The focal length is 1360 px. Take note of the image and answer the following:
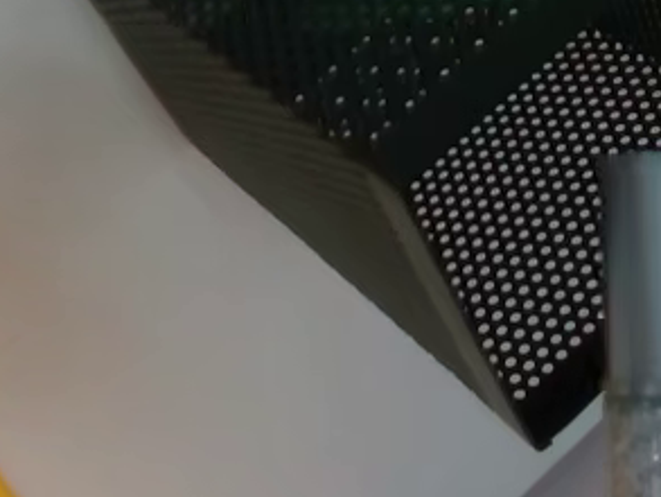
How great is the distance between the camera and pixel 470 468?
419 millimetres

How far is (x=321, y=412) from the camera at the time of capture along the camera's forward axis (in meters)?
0.362

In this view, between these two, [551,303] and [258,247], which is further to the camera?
[258,247]

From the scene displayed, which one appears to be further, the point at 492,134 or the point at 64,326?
the point at 64,326

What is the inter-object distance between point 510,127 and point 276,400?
121 mm

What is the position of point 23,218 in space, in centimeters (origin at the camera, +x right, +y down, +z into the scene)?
(-6.1, -0.6, 27.3)

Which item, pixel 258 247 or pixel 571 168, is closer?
pixel 571 168

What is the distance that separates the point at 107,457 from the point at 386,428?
3.57 inches

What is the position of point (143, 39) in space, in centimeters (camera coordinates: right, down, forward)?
(-3.3, -3.7, 23.8)

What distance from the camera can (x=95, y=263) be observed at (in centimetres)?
29.0

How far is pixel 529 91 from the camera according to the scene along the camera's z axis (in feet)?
0.848

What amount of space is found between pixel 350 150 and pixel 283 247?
14.8 centimetres

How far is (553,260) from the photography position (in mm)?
236

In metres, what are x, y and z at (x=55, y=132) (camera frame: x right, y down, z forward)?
(-0.054, -0.023, 0.267)

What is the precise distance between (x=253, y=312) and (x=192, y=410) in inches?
1.10

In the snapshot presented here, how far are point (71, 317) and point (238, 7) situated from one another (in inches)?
4.53

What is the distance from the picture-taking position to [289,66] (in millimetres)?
187

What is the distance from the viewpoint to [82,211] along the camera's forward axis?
281 millimetres

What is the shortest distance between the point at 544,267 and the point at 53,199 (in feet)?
0.333

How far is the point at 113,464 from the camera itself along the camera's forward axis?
12.77 inches

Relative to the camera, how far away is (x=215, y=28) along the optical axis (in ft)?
0.652
